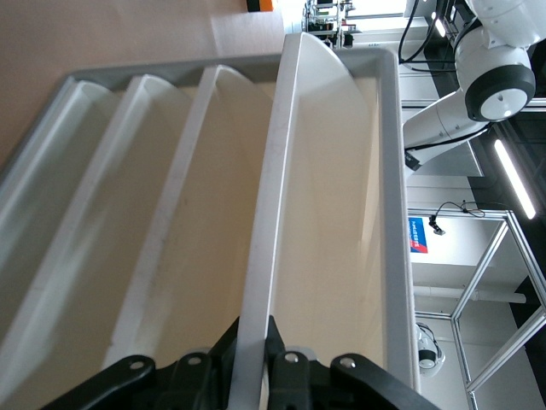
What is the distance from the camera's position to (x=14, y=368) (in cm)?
17.8

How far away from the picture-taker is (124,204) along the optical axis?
24.3 centimetres

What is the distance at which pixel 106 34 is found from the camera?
1.133 ft

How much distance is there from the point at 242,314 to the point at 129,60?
14.35 inches

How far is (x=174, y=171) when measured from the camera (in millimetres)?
208

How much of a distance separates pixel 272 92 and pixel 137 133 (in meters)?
0.113

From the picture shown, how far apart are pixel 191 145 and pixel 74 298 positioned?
12.1cm

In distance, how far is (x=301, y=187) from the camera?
0.844ft

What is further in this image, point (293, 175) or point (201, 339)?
point (293, 175)

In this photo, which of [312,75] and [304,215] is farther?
[304,215]

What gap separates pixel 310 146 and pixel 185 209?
10.9 centimetres

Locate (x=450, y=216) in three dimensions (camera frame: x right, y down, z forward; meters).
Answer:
(0.893, 0.040, 1.684)

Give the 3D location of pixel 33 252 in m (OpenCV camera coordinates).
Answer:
(-0.184, 0.033, 0.249)

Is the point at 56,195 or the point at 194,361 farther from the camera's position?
the point at 56,195

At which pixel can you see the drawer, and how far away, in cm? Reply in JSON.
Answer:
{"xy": [328, 213], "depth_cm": 30.4}

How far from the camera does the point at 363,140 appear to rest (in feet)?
0.859

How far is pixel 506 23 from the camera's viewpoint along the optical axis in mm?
497

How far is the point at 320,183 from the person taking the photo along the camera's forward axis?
28.2 cm
